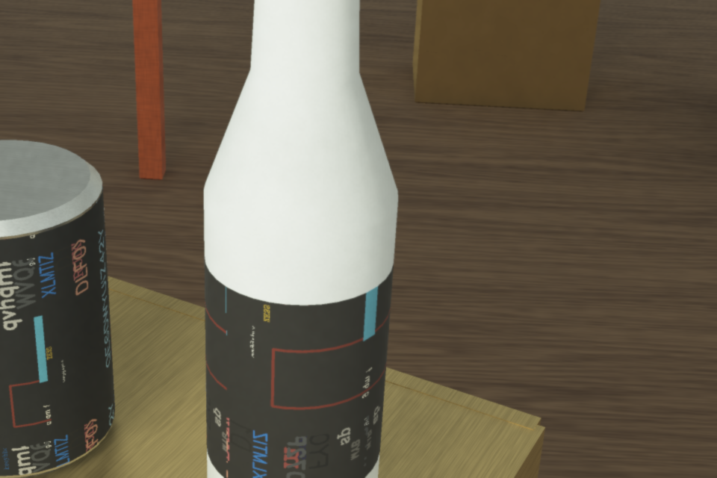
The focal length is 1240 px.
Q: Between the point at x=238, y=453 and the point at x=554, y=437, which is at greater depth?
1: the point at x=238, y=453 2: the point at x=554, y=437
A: 2: the point at x=554, y=437
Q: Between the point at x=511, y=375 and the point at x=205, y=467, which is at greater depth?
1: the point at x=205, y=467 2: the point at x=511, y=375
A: 2: the point at x=511, y=375
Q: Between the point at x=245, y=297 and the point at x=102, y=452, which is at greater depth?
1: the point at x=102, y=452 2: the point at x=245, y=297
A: 1: the point at x=102, y=452
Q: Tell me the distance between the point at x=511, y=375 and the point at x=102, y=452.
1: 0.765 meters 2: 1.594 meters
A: 2: 1.594 meters
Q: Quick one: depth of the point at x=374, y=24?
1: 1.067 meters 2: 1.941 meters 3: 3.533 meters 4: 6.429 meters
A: 3: 3.533 meters
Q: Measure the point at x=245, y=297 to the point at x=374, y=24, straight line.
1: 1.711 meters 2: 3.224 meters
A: 2: 3.224 meters
